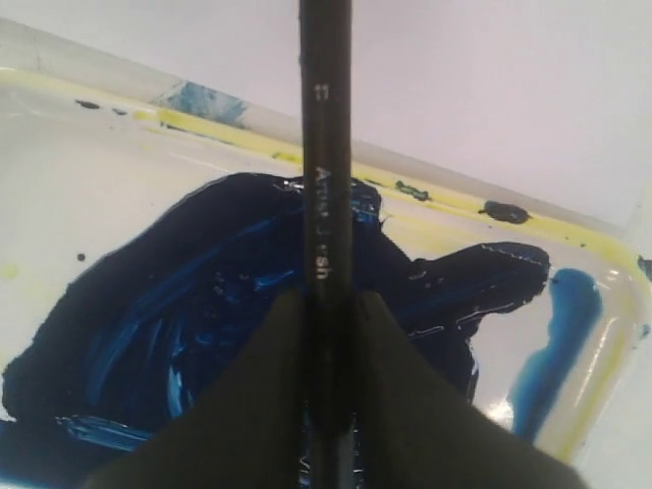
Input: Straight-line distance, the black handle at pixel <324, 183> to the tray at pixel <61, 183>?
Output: Around 4.8 inches.
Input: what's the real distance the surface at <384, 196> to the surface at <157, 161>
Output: About 3.3 inches apart.
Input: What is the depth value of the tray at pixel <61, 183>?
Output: It's about 7.2 inches away.
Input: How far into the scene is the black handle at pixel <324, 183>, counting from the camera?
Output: Somewhere near 4.2 inches.
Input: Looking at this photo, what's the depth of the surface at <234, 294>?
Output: Roughly 7.4 inches from the viewpoint.
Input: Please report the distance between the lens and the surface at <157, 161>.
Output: Roughly 7.1 inches.
